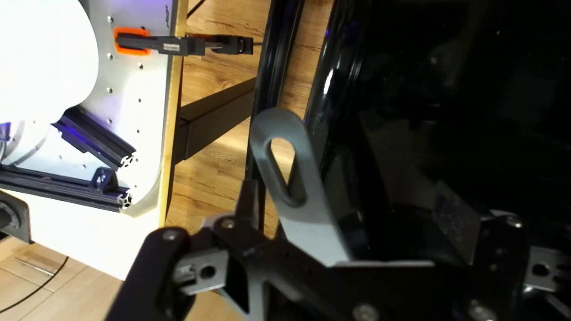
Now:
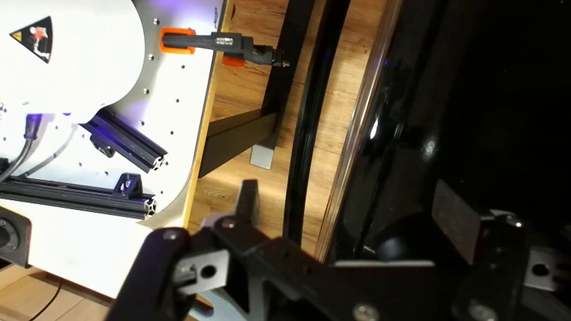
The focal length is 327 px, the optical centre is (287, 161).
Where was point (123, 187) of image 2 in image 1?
[99, 181]
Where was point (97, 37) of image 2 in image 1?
[40, 50]
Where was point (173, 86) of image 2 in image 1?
[134, 85]
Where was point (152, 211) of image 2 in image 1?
[128, 203]
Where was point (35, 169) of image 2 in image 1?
[22, 159]
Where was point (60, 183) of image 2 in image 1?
[45, 174]
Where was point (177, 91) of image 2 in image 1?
[138, 91]
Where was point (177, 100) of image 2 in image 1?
[140, 100]
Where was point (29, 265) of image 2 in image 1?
[32, 241]
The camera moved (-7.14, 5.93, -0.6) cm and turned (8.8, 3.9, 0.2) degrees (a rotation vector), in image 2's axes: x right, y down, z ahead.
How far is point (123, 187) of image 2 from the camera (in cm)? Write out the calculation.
Same point in image 1: (99, 181)
Lens distortion: small
Without the rotation = (99, 181) rotated by (-8.8, -3.9, -0.2) degrees = (64, 235)
Disparity in x = 64 - 123 = -59 px
Pixels from centre = 64 - 287 = -223 px
Depth = (focal length * move right - pixels from centre * move ahead) / disparity = (327 * (-7.14) - (-223) * (-0.6)) / (-59) = (-2334.78 - 133.8) / (-59) = -2468.58 / (-59) = 41.8 cm
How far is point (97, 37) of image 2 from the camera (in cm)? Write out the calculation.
Same point in image 1: (40, 50)
Lens distortion: small
Without the rotation = (40, 50) rotated by (-8.8, -3.9, -0.2) degrees = (14, 100)
Disparity in x = 14 - 97 = -83 px
Pixels from centre = 14 - 287 = -273 px
Depth = (focal length * move right - pixels from centre * move ahead) / disparity = (327 * (-7.14) - (-273) * (-0.6)) / (-83) = (-2334.78 - 163.8) / (-83) = -2498.58 / (-83) = 30.1 cm
